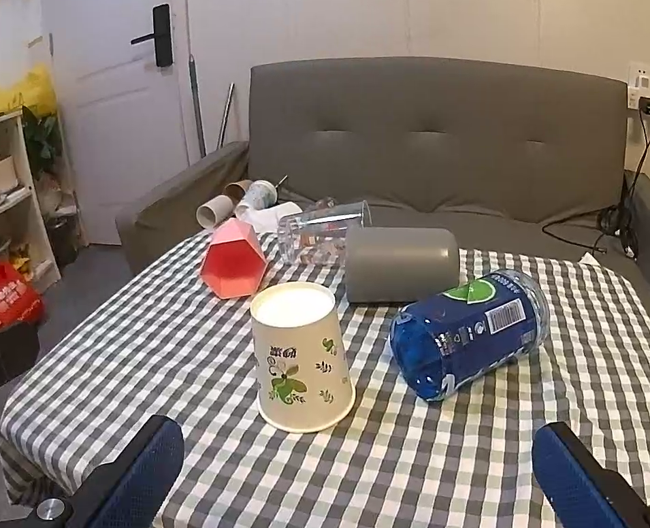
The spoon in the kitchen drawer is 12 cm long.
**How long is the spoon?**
The spoon is 12 cm long.

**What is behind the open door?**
The door is closed, so nothing behind it can be seen.

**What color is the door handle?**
Black

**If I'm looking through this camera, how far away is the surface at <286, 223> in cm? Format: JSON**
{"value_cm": 45.6}

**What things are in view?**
There is a sofa, a checked tablecloth, a paper cup with a green design, a blue-labelled bottle, a grey cylinder, a red hollow object, a clear plastic container, a door and a shelf.

